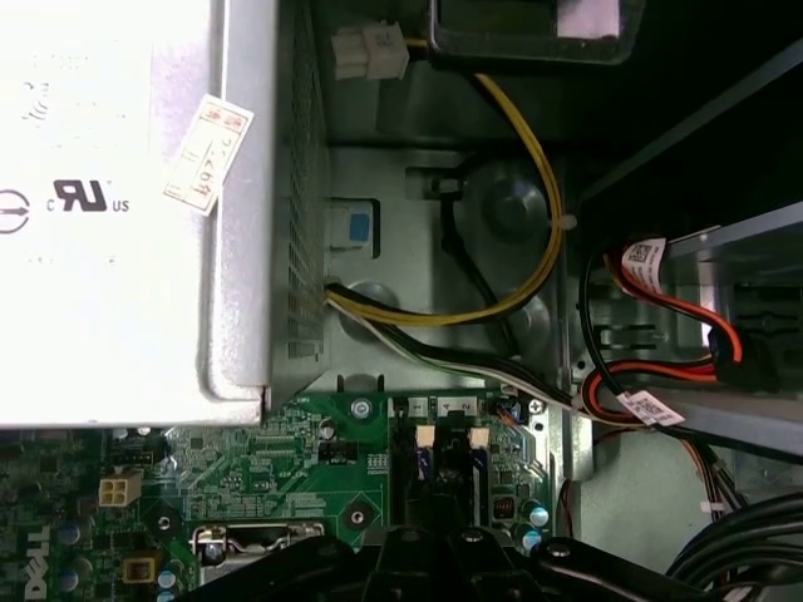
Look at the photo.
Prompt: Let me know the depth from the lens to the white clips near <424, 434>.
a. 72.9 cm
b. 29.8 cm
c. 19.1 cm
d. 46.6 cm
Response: c

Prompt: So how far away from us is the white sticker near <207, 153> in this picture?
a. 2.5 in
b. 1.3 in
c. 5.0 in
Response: a

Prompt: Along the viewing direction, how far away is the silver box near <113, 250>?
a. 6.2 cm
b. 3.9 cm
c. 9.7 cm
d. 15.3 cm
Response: a

